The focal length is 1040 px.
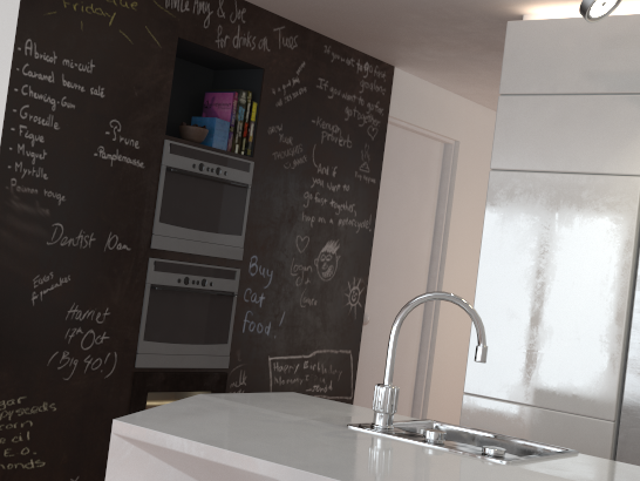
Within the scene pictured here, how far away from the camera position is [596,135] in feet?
13.1

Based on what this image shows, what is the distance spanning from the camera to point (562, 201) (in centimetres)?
406

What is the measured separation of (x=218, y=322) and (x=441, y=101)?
7.26 feet

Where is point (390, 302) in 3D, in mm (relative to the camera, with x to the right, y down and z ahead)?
(413, 359, 6069)

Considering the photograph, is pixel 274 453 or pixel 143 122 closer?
pixel 274 453

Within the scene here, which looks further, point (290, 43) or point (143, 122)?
point (290, 43)

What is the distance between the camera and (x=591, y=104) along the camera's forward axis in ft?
13.2

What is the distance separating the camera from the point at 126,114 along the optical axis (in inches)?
165

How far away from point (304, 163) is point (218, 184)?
64 centimetres

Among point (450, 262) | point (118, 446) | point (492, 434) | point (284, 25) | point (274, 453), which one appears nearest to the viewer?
point (274, 453)

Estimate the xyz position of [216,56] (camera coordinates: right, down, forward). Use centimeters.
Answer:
(-47, -83, 472)

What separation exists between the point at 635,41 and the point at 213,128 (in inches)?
72.0

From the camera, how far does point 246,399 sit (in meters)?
3.17

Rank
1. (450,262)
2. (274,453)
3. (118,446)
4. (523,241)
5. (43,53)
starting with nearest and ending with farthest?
(274,453) < (118,446) < (43,53) < (523,241) < (450,262)

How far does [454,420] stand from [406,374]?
1.89 feet

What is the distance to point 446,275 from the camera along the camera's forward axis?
6380 millimetres

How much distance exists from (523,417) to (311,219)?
1647 millimetres

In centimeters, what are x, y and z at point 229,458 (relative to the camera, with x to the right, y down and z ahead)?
(-21, 51, 243)

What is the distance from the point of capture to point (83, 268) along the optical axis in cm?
408

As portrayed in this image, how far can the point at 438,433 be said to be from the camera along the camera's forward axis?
107 inches

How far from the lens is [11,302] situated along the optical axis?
382 centimetres

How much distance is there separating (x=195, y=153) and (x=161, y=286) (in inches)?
23.7

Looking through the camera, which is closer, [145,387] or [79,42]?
[79,42]
